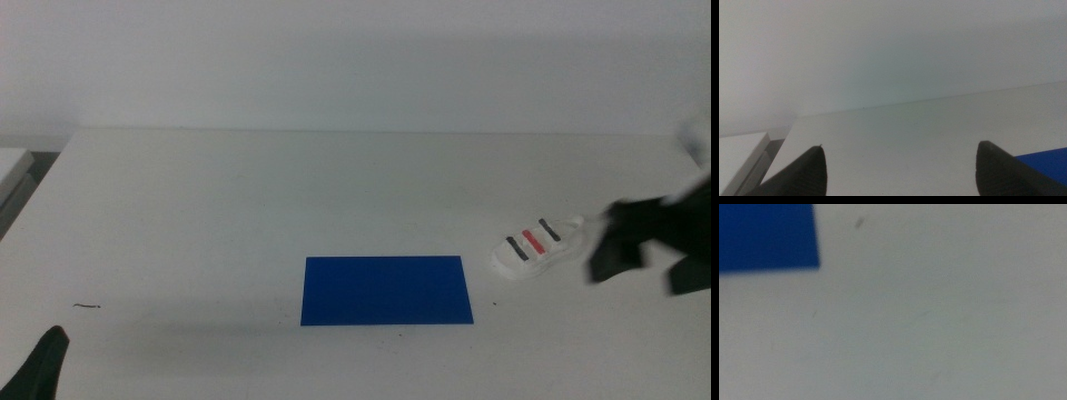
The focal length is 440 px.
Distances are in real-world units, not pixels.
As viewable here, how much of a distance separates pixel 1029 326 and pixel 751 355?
172mm

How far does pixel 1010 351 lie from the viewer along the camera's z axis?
0.26 m

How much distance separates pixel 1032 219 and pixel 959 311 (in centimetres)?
6.5

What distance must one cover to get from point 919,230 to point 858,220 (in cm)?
3.7

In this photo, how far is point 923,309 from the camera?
26.4 cm

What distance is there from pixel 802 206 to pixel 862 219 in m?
0.04

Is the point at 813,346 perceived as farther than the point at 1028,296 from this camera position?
Yes

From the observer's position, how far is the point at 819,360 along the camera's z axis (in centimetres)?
27.9

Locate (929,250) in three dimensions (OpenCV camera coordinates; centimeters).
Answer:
(2.1, -3.0, 26.0)

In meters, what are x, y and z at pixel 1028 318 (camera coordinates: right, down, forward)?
(0.079, 0.010, 0.253)

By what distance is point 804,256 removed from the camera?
27.1cm

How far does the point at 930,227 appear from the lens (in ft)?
0.85

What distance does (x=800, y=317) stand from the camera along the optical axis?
0.28 meters

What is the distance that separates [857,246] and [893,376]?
0.08 metres

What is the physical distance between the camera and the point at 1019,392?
0.846ft

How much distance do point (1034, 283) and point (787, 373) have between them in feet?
0.53

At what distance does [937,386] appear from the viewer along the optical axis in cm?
26.8

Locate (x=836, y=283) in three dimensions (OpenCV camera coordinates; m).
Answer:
(-0.034, -0.011, 0.271)

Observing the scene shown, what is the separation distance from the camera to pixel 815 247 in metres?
0.27

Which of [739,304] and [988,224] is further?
[739,304]
